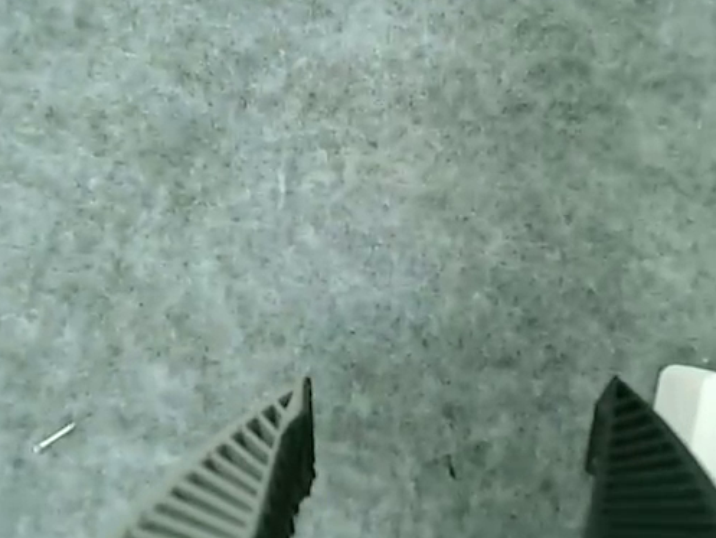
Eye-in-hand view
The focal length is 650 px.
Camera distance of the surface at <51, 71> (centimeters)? ~13.1 centimeters
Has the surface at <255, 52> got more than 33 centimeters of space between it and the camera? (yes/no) no
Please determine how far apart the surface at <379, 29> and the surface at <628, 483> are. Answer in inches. ~3.9 inches
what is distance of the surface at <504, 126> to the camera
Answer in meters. ~0.140 meters
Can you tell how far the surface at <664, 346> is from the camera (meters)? ~0.142 meters
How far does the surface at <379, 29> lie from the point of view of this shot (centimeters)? ~13.9 centimeters
